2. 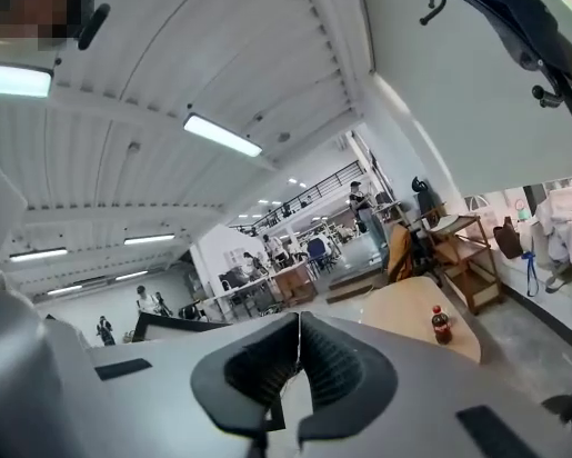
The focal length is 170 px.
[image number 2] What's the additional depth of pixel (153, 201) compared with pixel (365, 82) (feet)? ~4.0 feet.
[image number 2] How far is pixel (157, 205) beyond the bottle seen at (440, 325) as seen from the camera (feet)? ~8.4 feet.
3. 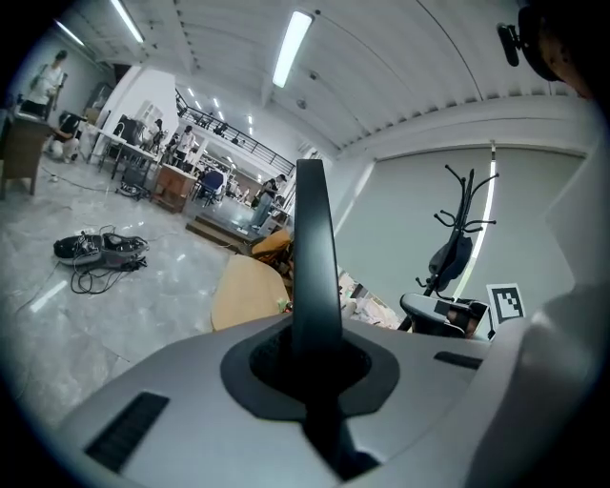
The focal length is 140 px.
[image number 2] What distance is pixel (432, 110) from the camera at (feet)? ~3.4 feet.
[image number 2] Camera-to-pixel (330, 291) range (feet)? ~9.3 feet.
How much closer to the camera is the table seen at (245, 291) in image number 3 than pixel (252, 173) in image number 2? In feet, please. 8.9 feet.
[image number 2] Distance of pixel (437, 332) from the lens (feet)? ~1.4 feet.
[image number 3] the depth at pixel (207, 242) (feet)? ~6.9 feet.
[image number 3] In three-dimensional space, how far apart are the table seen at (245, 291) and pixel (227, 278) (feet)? ~0.5 feet.
